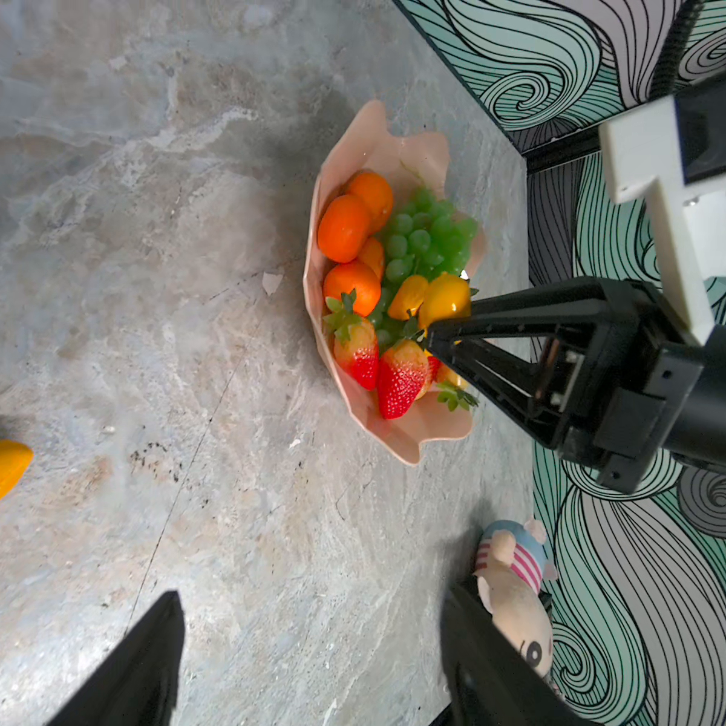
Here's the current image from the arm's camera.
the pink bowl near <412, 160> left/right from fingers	9 centimeters to the right.
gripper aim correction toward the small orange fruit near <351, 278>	3 centimeters to the right; 1 centimeter up.
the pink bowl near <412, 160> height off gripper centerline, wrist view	8 centimeters up.
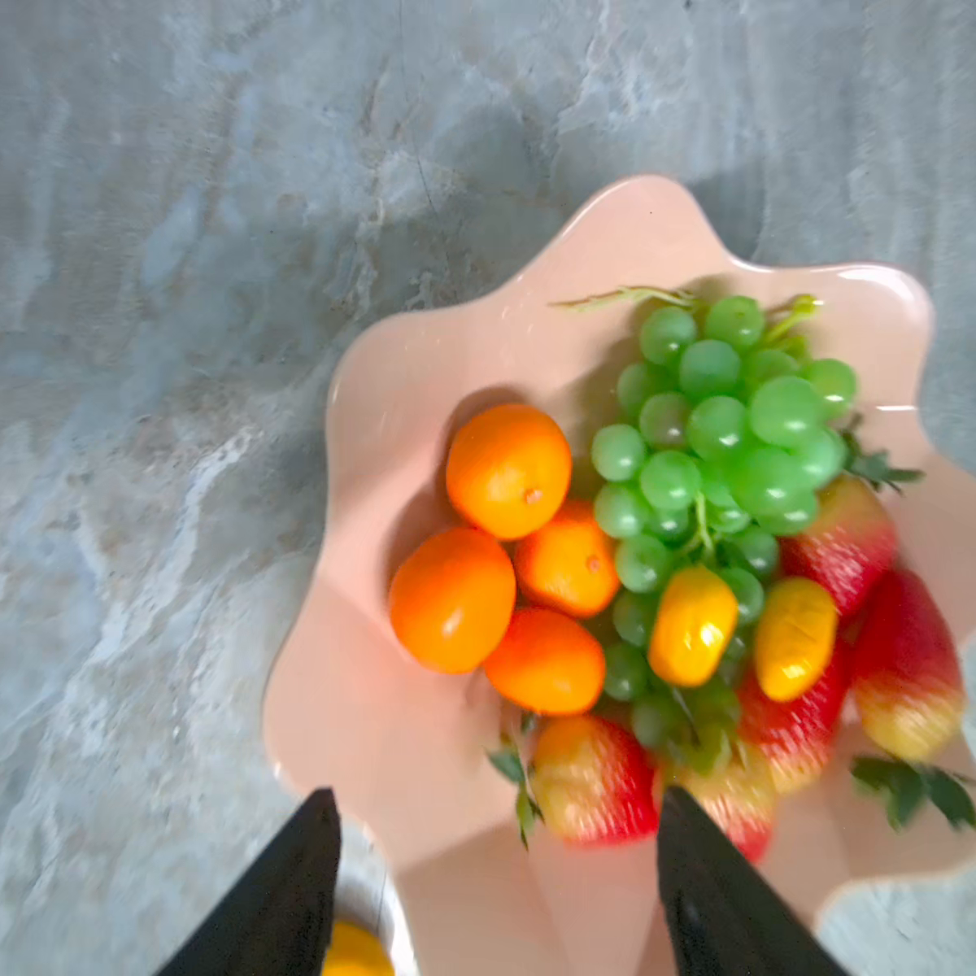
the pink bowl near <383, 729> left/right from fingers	4 centimeters to the left.
